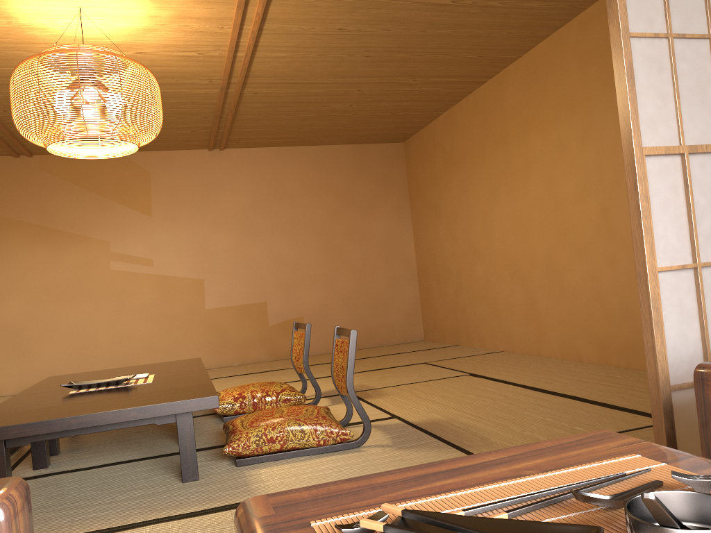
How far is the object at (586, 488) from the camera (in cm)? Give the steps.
Edges: (499, 517), (648, 468)
True span ≈ 15.9 cm
Span in the image = √((648 - 499)² + (517 - 468)²) = 157 px
Focal length ≈ 620 px
Distance from the camera = focal length · true span / span in the image = 620 · 15.9 / 157 = 62.8 cm
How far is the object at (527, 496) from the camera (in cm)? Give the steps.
Edges: (450, 513), (626, 475)
True span ≈ 18.4 cm
Span in the image = √((626 - 450)² + (513 - 475)²) = 180 px
Distance from the camera = focal length · true span / span in the image = 620 · 18.4 / 180 = 63.4 cm
